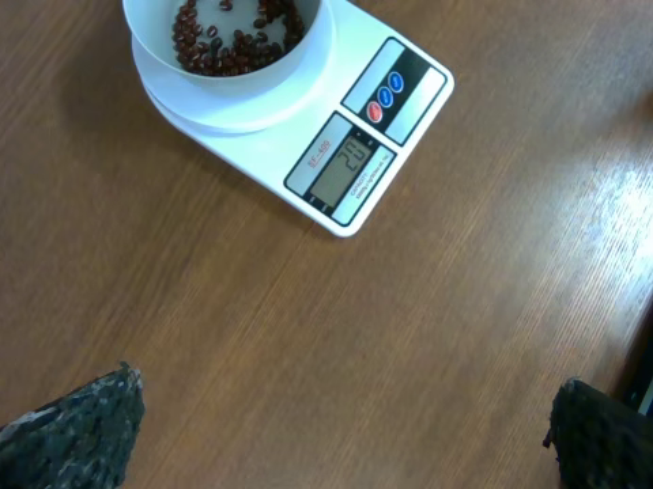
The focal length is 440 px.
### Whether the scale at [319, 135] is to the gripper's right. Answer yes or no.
no

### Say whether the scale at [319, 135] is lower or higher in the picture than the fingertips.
higher

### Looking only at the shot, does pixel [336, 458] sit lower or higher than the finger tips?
lower

